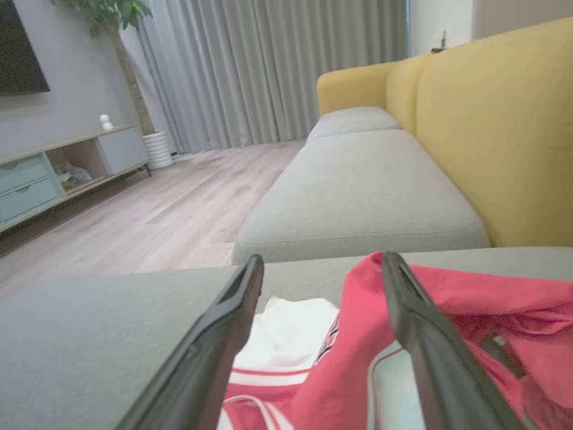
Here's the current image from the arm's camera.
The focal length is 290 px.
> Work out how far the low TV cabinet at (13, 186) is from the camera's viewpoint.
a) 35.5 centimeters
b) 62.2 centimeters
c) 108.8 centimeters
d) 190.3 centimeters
d
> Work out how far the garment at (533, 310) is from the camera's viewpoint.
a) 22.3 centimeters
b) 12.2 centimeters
a
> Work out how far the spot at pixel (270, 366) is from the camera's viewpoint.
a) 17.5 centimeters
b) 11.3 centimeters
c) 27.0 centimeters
c
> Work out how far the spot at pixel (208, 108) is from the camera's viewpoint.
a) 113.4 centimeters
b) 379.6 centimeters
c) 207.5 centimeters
b
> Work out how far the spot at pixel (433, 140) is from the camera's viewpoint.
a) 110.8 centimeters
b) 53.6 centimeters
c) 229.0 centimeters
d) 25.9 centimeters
a
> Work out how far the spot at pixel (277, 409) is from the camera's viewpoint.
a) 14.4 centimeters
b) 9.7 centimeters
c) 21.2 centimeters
c
